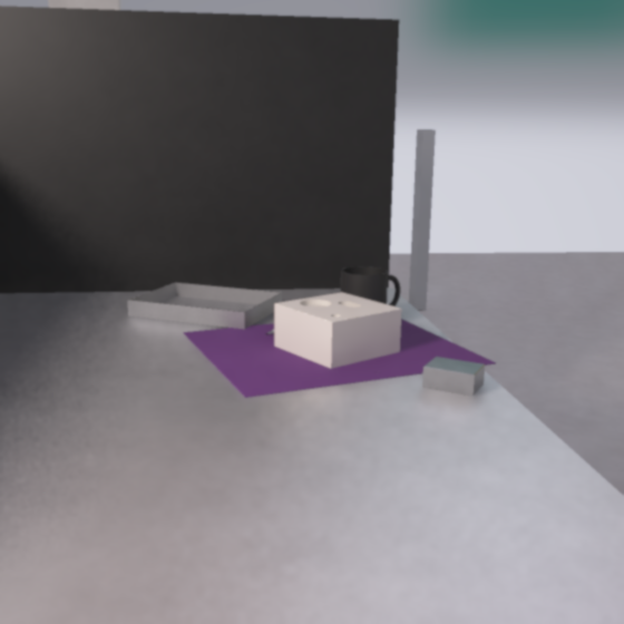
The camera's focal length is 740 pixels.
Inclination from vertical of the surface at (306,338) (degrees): 0°
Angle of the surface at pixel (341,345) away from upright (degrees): 0°
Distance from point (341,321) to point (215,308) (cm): 38.7 cm
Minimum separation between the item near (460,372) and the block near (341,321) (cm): 10.4 cm
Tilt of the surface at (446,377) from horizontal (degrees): 89°
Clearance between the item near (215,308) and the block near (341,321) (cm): 10.5 cm
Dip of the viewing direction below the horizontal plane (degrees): 14°
